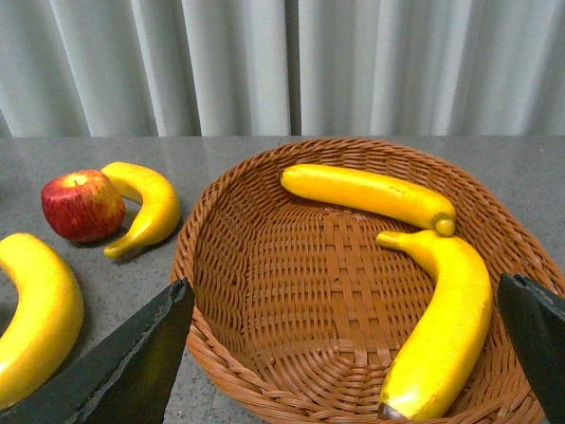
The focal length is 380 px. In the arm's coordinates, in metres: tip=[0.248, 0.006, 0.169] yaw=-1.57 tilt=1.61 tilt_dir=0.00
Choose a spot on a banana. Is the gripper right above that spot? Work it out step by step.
Banana: at (43, 331)
Going straight down, the gripper lands: below the picture
Gap right in the picture ≈ -0.180 m
Gap up in the picture ≈ 0.095 m
Picture right, in the arm's axes = (cos(yaw), sin(yaw)) = (cos(-1.57), sin(-1.57)) = (0.001, -1.000)
Picture up, in the arm's axes = (-sin(yaw), cos(yaw)) = (1.000, 0.001)
Move = gap right × picture right + gap up × picture up = -0.180 × (0.001, -1.000) + 0.095 × (1.000, 0.001) = (0.095, 0.180) m
Target = tip + move = (0.248, 0.006) + (0.095, 0.180) = (0.343, 0.186) m
Distance to move = √(0.095² + 0.180²) = 0.204 m
Lined up (within 0.02 m)? 0.204 ≥ 0.02, so no
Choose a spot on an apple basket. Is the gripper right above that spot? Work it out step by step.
Apple basket: at (306, 312)
Going straight down, the gripper lands: below the picture
Gap right in the picture ≈ -0.011 m
Gap up in the picture ≈ 0.134 m
Picture right, in the arm's axes = (cos(yaw), sin(yaw)) = (cos(-1.57), sin(-1.57)) = (0.001, -1.000)
Picture up, in the arm's axes = (-sin(yaw), cos(yaw)) = (1.000, 0.001)
Move = gap right × picture right + gap up × picture up = -0.011 × (0.001, -1.000) + 0.134 × (1.000, 0.001) = (0.134, 0.011) m
Target = tip + move = (0.248, 0.006) + (0.134, 0.011) = (0.382, 0.017) m
Distance to move = √(0.134² + 0.011²) = 0.134 m
Lined up (within 0.02 m)? 0.134 ≥ 0.02, so no
